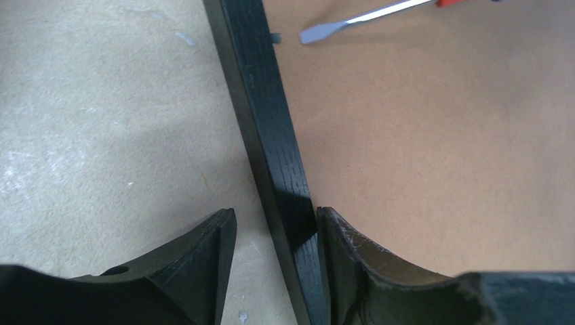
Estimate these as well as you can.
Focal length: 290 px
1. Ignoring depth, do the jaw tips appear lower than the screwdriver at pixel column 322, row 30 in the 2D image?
Yes.
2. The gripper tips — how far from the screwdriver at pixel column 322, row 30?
Close to 0.096 m.
